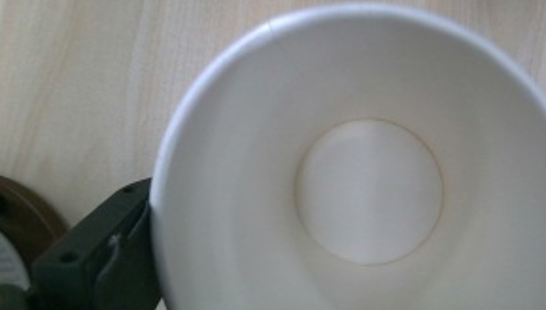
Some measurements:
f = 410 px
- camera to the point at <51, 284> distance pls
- ~6.3 centimetres
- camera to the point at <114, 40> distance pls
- ~18.3 centimetres
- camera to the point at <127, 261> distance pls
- ~7.2 centimetres
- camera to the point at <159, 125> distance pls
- ~17.6 centimetres
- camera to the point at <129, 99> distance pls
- ~17.8 centimetres
